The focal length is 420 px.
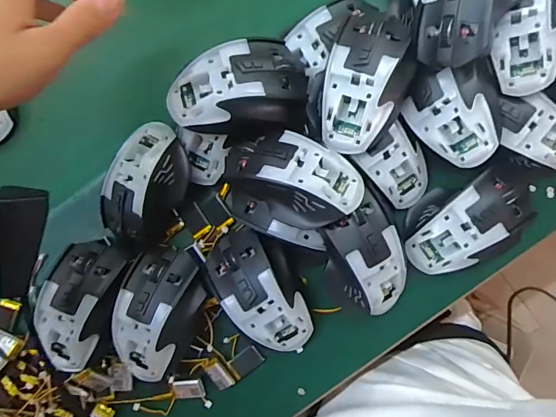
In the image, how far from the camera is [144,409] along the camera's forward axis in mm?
415

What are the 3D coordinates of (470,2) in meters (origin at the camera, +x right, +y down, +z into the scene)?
(0.139, -0.149, 0.302)

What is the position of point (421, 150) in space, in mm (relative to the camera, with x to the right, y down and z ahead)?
(129, -52, 376)

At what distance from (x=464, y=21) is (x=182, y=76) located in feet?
0.729

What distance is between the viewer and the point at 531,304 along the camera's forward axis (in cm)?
107.8

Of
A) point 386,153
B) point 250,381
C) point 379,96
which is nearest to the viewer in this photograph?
point 379,96

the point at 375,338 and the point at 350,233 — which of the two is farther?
the point at 375,338

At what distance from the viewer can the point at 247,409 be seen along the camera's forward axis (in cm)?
40.6

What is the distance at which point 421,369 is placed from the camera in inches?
16.60

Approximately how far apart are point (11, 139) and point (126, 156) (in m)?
0.156

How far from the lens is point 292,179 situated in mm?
323

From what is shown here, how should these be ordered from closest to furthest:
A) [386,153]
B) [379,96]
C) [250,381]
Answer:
[379,96] < [386,153] < [250,381]

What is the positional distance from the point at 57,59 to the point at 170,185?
0.451 feet

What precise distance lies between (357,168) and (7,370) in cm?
38.1

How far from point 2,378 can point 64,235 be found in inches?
5.61

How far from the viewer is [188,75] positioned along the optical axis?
351 mm

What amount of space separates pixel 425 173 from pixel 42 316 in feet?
1.201

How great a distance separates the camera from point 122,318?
0.373 m

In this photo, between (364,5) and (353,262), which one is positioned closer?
(353,262)

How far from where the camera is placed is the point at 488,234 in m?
0.352

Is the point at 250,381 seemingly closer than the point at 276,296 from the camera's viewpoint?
No

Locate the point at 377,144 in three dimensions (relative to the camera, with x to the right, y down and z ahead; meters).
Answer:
(0.084, -0.054, 0.354)

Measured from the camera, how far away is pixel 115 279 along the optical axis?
381 mm
